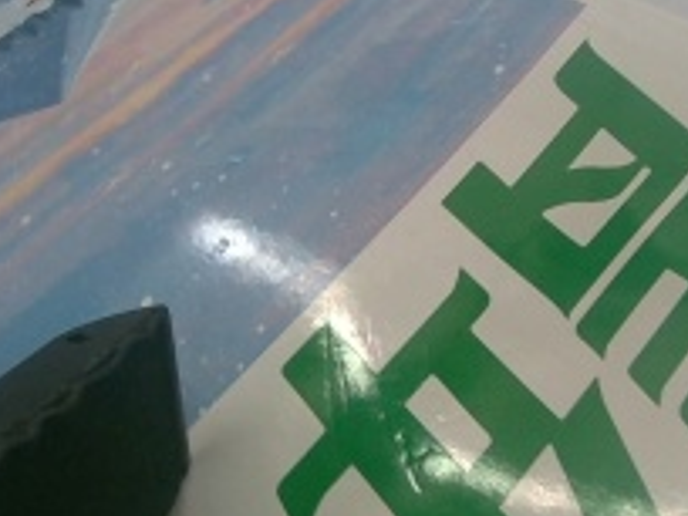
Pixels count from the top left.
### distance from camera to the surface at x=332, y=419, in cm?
8.4

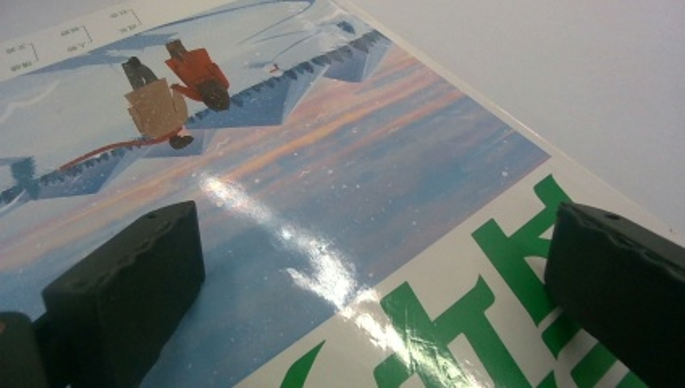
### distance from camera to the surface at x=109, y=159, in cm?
11.7

